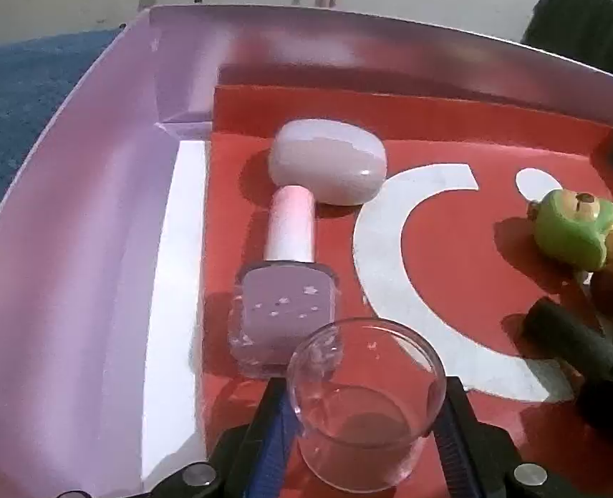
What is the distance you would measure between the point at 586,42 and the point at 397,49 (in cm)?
134.2

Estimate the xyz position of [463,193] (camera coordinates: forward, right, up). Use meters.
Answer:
(0.216, 0.080, 0.029)

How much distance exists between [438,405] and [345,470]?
3.1 centimetres

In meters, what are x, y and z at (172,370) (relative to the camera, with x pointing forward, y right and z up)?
(0.138, -0.045, -0.039)

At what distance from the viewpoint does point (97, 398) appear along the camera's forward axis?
12.6 cm

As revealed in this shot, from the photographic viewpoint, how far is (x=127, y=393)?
0.428ft

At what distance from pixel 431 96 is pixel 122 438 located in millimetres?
217

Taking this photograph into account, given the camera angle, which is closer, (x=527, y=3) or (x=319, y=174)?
(x=319, y=174)

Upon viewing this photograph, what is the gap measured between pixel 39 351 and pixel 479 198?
205mm

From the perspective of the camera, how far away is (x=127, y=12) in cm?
109.9

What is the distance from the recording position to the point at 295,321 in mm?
132

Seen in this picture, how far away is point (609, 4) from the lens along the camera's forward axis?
3.183ft

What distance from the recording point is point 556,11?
1.19 m

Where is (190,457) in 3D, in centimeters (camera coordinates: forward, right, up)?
(11.9, -3.6, -6.1)

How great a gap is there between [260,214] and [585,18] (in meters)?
1.46

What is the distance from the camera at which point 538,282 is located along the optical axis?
0.18m

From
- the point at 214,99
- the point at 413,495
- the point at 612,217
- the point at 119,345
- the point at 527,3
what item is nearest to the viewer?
the point at 413,495

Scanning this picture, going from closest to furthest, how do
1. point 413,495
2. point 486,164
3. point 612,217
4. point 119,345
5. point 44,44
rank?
point 413,495 < point 119,345 < point 612,217 < point 486,164 < point 44,44

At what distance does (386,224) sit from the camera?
0.19 meters

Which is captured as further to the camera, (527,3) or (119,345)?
(527,3)

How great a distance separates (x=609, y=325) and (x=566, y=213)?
55 millimetres

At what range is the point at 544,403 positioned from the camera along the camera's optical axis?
140 millimetres

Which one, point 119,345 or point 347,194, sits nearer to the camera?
point 119,345
